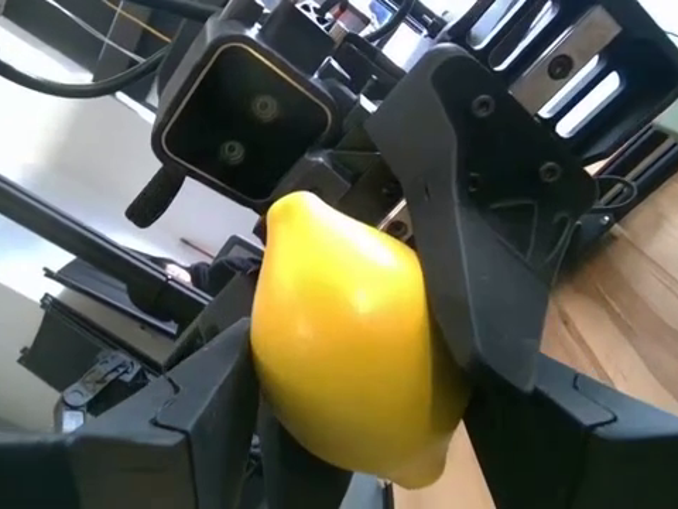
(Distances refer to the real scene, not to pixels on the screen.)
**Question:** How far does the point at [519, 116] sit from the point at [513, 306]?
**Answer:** My estimate is 5.3 centimetres.

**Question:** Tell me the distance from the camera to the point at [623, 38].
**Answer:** Somewhere near 11.6 centimetres.

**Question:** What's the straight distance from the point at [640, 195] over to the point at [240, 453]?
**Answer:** I'd say 57.1 centimetres.

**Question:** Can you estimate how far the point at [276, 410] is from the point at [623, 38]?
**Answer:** It's about 12.2 centimetres.

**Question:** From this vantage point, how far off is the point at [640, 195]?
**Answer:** Somewhere near 52.2 centimetres.

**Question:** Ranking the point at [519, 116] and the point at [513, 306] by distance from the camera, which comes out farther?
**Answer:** It would be the point at [519, 116].

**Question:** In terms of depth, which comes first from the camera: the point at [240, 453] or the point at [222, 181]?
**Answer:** Going with the point at [240, 453].

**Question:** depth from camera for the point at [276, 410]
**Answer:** 9.0 centimetres, roughly.

